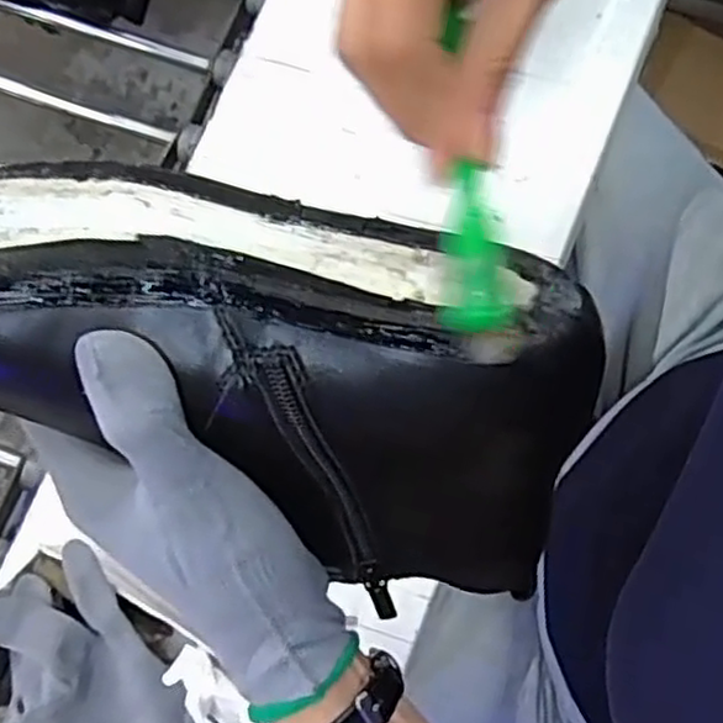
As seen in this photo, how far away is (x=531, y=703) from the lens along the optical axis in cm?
51.0

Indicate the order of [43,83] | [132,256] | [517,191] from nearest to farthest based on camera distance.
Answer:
[132,256] → [517,191] → [43,83]

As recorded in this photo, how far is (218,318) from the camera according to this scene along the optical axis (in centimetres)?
25.0

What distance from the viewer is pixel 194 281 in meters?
0.25

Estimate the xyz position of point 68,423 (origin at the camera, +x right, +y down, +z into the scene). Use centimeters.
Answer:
(-9.2, 2.0, 27.1)

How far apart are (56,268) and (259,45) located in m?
0.34

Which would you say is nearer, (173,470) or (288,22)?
(173,470)

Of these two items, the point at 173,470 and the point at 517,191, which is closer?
the point at 173,470

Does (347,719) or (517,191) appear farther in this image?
(517,191)

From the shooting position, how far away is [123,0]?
23.48 inches

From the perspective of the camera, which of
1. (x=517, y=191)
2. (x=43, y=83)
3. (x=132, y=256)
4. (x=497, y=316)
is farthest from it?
(x=43, y=83)

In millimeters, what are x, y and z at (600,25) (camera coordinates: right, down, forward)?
(150, -209, 523)

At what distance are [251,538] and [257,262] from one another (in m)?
0.09

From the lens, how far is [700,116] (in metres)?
1.03

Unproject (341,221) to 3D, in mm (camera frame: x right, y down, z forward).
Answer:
(-6, -47, 287)

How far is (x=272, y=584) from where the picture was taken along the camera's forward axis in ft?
0.87

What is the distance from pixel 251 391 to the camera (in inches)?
10.00

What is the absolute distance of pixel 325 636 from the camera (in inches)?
10.90

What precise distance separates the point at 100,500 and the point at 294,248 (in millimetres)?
102

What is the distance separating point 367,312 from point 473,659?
34.2 centimetres

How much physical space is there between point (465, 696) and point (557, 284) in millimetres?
340

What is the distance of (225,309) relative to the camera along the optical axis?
24.9 centimetres

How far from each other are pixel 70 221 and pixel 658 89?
93.1 centimetres
